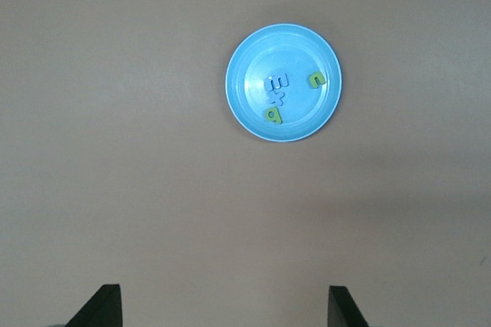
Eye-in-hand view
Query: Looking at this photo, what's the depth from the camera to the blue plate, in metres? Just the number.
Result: 0.634
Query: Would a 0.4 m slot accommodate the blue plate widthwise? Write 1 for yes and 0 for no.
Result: 1
